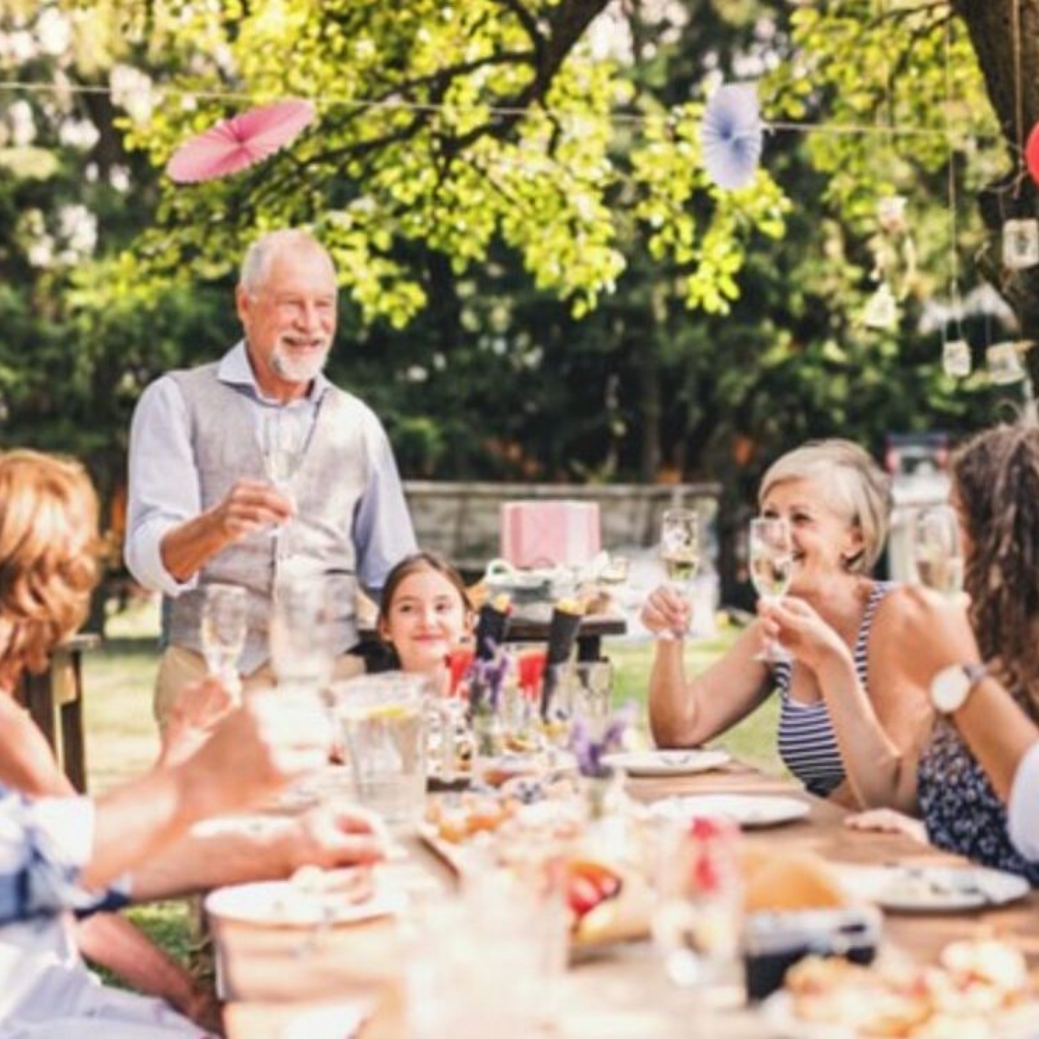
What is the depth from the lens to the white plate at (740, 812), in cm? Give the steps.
Edge pixels: (649, 805), (810, 814)
Real size across the line of sight ~ 26.4 cm
Size in pixels = sqrt((810 - 649)**2 + (814 - 805)**2) = 161 px
Focal length ~ 1880 px
Distance from the camera = focal length * real size / size in pixels = 1880 * 26.4 / 161 = 308.3 cm
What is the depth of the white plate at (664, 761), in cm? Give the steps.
Edge pixels: (612, 761), (731, 761)
Real size across the line of sight ~ 23.3 cm
Size in pixels = 731 - 612 = 119 px
Distance from the camera = focal length * real size / size in pixels = 1880 * 23.3 / 119 = 368.1 cm
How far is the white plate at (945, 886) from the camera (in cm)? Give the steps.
Edge pixels: (841, 883), (1030, 886)
Real size across the line of sight ~ 24.2 cm
Size in pixels = sqrt((1030 - 841)**2 + (886 - 883)**2) = 189 px
Distance from the camera = focal length * real size / size in pixels = 1880 * 24.2 / 189 = 240.7 cm
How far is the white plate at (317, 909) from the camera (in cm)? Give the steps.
Edge pixels: (205, 903), (404, 903)
Real size across the line of sight ~ 26.3 cm
Size in pixels = 404 - 205 = 199 px
Distance from the camera = focal length * real size / size in pixels = 1880 * 26.3 / 199 = 248.5 cm
